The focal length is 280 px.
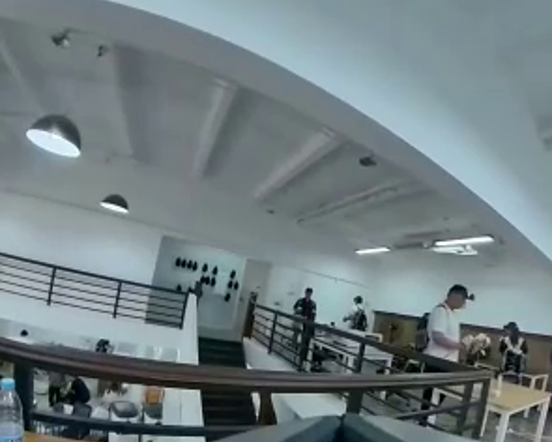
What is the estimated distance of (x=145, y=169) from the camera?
20.940ft

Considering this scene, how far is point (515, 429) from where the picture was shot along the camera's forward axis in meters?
2.380

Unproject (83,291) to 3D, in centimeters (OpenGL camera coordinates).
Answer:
(-423.7, -132.1, -566.3)

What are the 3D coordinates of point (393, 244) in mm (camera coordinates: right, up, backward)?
(2796, -496, -6341)

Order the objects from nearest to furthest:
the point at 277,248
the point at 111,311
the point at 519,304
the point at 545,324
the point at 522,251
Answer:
the point at 522,251 < the point at 545,324 < the point at 519,304 < the point at 111,311 < the point at 277,248

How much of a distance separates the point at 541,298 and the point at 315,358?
4418 millimetres

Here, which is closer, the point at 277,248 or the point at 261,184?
the point at 261,184

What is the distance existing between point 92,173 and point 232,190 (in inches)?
124.69

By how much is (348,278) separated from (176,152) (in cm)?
535.6

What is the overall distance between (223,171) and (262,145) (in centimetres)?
162.0

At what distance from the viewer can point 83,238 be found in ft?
19.499

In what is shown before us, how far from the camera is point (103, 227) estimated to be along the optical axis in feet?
20.230

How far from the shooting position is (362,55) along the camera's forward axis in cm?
130.7

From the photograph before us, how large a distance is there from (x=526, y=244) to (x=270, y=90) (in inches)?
97.52

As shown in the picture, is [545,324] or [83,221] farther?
[83,221]

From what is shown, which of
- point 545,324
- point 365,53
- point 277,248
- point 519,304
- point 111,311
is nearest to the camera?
point 365,53

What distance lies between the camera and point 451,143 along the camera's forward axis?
4.915ft

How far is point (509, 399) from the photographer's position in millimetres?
1519

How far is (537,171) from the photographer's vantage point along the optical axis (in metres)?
2.108

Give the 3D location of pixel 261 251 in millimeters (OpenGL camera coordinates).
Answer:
(-395, -779, -7310)

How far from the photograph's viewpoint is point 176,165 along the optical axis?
632.0 cm

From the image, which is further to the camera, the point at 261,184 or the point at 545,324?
the point at 261,184

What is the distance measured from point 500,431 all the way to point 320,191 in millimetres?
5083
